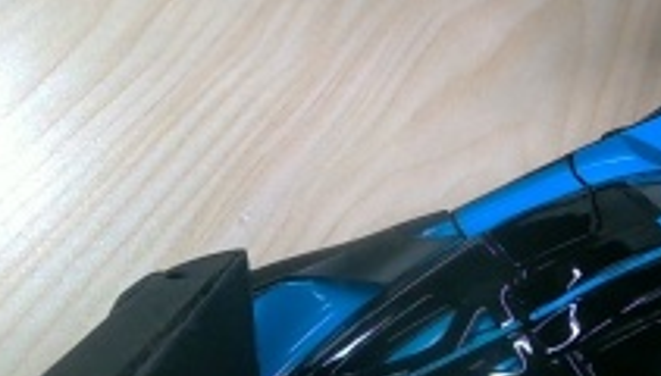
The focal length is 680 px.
**Question:** What depth does the camera see the point at [615, 224] at? Roughly is fine.
**Answer:** roughly 4 in

**Question:** How far from the camera would you say the point at [73, 45] is? Roughly is fine.
**Answer:** roughly 8 in

**Question:** Estimate the real-world distance between the point at [615, 224] and the point at [114, 258]. Roughly is fine.
**Answer:** roughly 4 in

**Question:** What's farther from the viewpoint: the point at [4, 167] or the point at [280, 296]?
**Answer:** the point at [4, 167]

**Question:** How far away does the point at [261, 158] sit from the point where this was shot? Roughly is fine.
**Answer:** roughly 7 in

